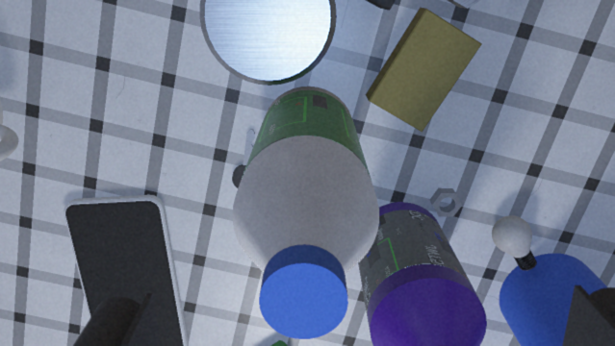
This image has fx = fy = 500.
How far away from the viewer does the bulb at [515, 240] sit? About 0.367 m from the camera.
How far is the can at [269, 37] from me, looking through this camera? It's 0.312 m away.
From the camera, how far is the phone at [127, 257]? Looks like 0.397 m.
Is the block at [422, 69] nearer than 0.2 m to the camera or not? no
